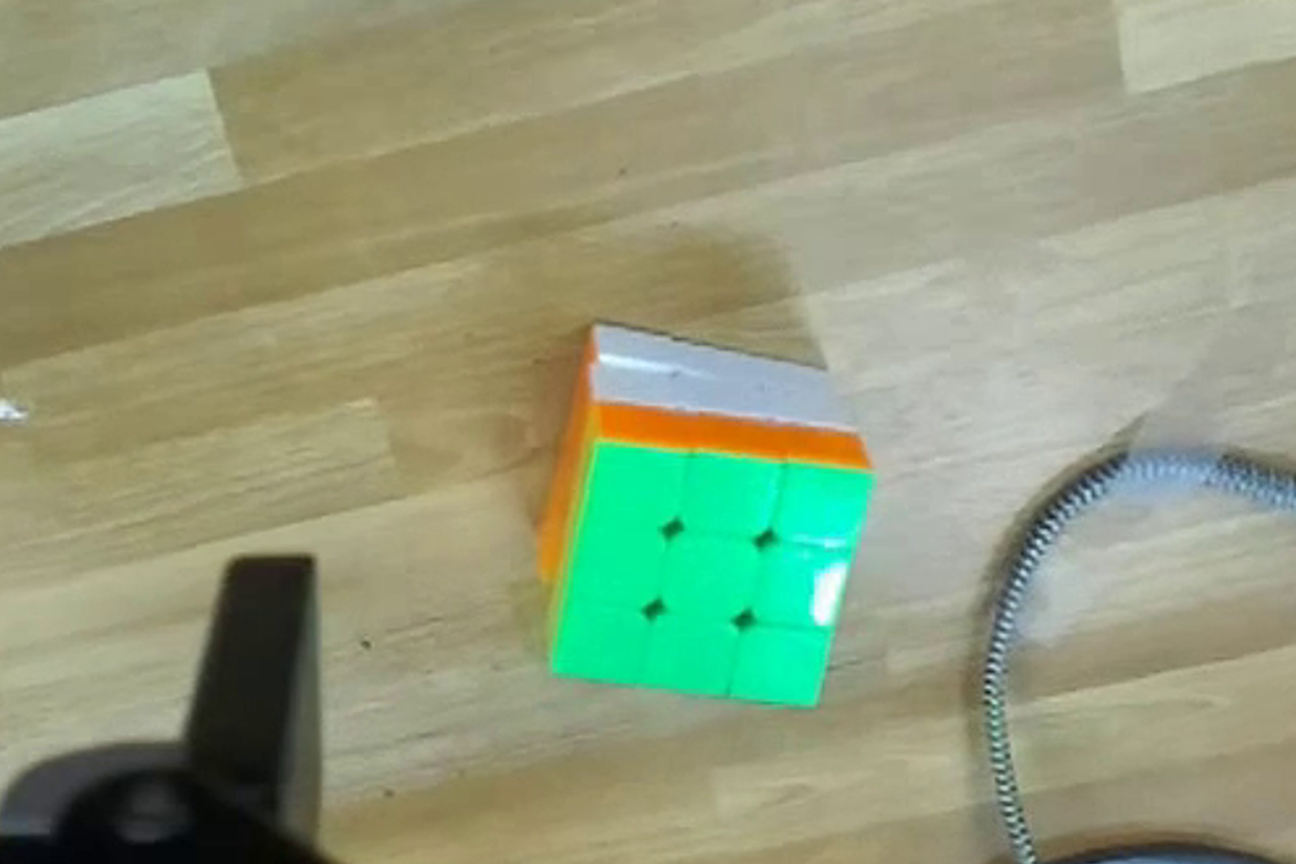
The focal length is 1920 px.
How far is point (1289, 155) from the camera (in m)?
0.400
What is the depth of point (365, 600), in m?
0.441
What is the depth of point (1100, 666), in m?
0.453
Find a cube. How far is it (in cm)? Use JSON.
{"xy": [716, 467], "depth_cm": 36.7}
